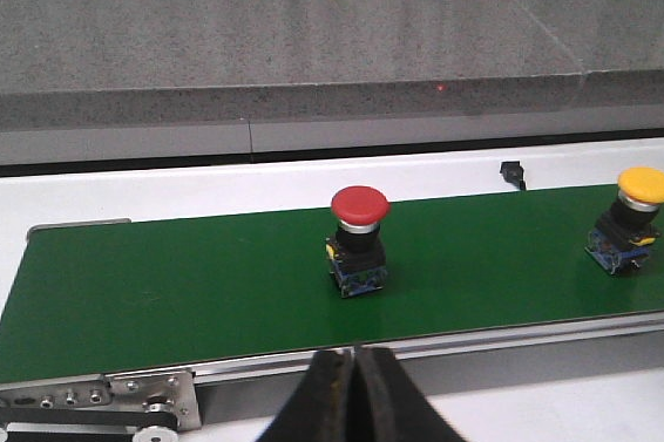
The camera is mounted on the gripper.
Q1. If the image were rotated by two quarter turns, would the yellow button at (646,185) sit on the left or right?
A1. left

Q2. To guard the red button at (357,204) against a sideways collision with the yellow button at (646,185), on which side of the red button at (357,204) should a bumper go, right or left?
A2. right

